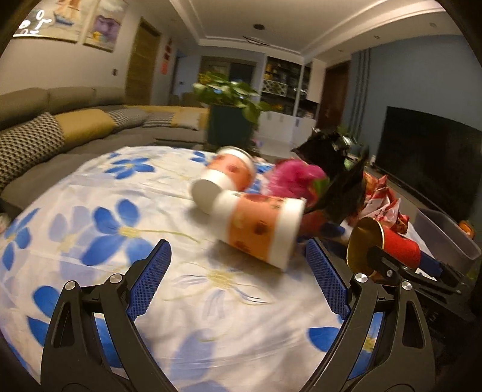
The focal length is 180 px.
- The orange paper cup at <260, 225> or the potted plant at <233, 113>, farther from camera?
= potted plant
- Does the orange paper cup at <260, 225> stretch wider than 3 centimeters?
= Yes.
